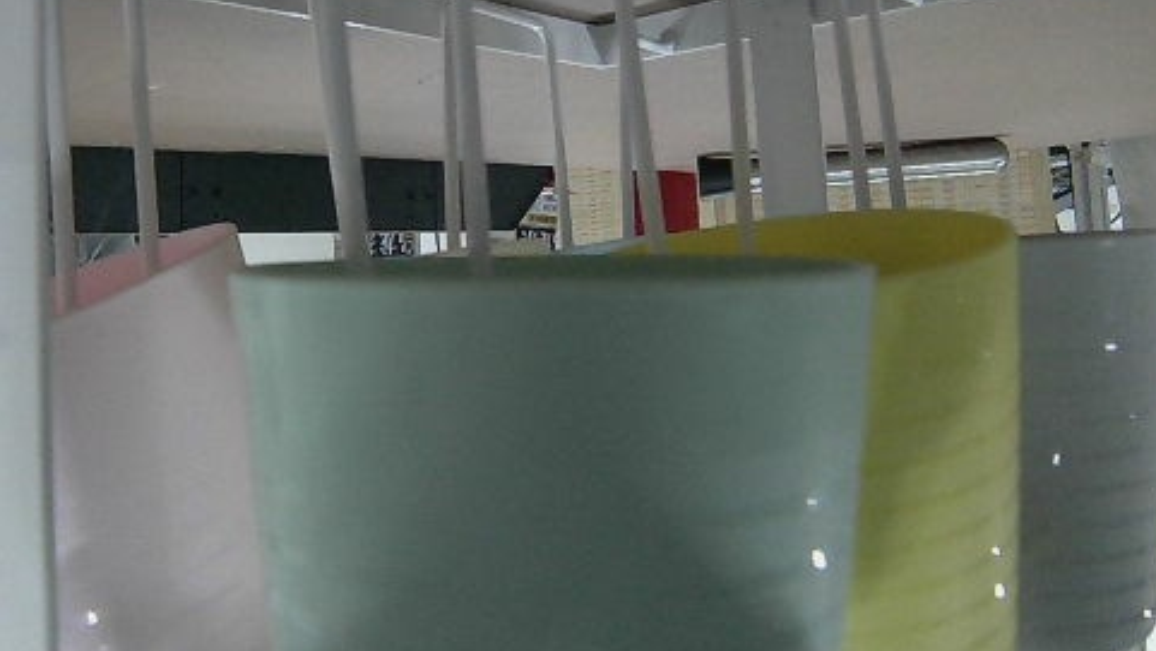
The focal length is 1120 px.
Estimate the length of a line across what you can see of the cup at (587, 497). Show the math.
Actual span ≈ 6.2 cm
Edges: (260, 497), (854, 497)
Apparent span = 854 - 260 = 594 px
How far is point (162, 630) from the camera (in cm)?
18.4
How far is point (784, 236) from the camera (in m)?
0.221
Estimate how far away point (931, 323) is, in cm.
16.1
